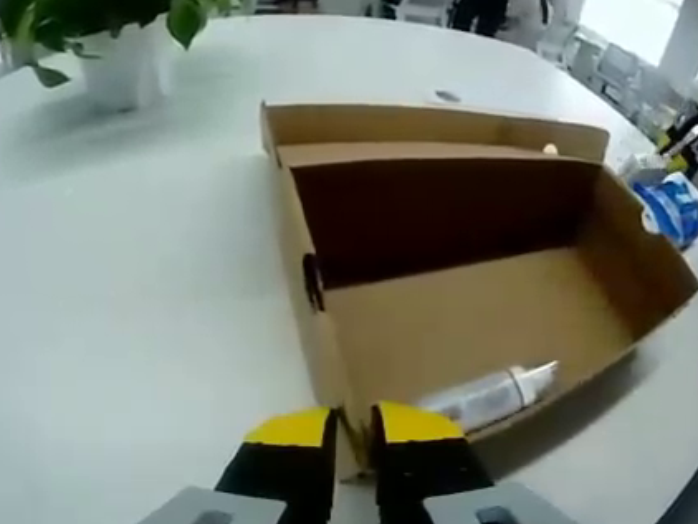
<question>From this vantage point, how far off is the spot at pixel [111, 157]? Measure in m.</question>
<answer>Estimated at 0.314 meters.</answer>
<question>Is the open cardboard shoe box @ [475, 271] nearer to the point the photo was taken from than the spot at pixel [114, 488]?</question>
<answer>No.</answer>
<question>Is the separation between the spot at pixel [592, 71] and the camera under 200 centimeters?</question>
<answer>No.</answer>
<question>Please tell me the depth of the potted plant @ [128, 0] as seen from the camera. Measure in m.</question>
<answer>Its depth is about 0.242 meters.</answer>
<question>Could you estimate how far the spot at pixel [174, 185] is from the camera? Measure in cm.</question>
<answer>Close to 29.4 centimeters.</answer>
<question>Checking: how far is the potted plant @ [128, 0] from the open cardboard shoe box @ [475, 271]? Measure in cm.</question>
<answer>It comes to 45.3 centimeters.</answer>
